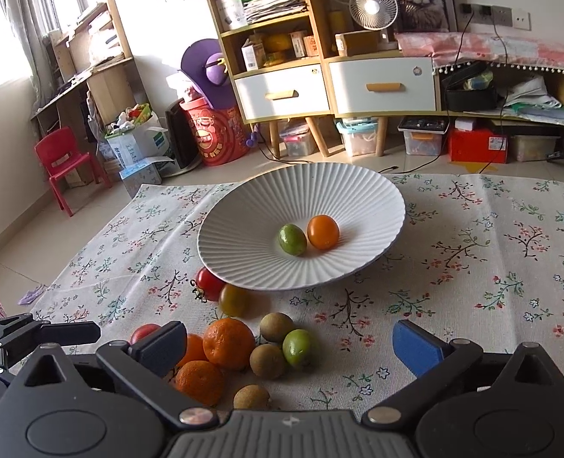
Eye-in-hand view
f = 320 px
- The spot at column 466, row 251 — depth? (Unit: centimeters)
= 26.0
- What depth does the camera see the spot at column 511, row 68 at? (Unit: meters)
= 0.758
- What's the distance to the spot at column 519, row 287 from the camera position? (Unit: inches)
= 8.1
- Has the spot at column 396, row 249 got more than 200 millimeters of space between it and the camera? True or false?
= true
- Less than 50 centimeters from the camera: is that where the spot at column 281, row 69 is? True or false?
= false
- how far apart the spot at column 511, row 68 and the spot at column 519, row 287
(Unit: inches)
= 38.9
